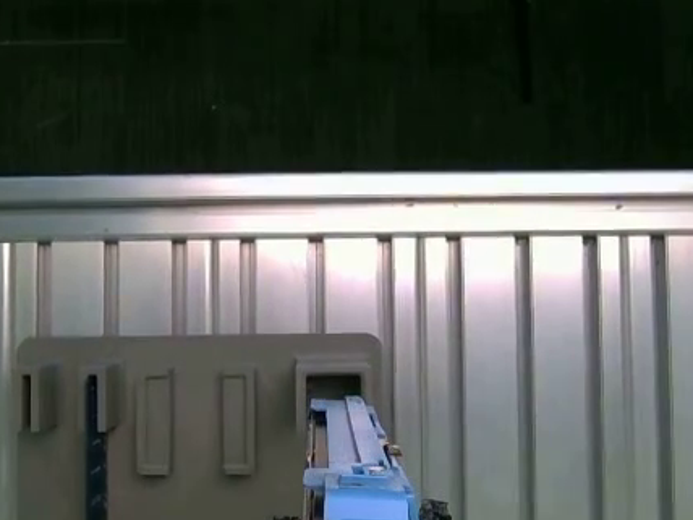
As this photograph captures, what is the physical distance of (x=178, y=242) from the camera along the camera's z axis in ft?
1.21

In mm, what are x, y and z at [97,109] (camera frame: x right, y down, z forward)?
(-459, -278, 1167)

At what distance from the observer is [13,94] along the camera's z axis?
116.3 cm

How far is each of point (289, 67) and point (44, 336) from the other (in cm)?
92.3

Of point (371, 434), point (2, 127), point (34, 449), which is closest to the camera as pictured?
point (371, 434)

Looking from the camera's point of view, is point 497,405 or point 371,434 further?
point 497,405

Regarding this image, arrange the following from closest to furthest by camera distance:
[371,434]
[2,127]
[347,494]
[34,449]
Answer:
[347,494] < [371,434] < [34,449] < [2,127]

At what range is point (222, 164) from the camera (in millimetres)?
1168

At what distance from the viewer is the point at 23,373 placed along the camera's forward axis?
32.9cm

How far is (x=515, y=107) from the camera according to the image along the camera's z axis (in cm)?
119.6

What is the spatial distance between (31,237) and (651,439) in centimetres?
37.7

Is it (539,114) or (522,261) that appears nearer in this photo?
(522,261)

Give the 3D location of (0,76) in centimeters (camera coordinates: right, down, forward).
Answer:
(-64.4, -34.1, 116.5)

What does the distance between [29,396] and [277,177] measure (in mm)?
181

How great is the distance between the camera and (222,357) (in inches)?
13.98

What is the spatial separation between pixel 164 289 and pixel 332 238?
0.10m

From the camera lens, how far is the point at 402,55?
3.917 feet

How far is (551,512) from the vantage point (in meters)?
0.37

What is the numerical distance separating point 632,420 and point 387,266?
16.6 centimetres

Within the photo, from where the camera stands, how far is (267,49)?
1186 mm

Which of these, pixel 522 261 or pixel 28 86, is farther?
pixel 28 86

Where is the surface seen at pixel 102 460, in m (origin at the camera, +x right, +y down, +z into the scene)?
(-0.134, 0.110, 0.341)

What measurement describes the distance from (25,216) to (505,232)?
0.918 ft
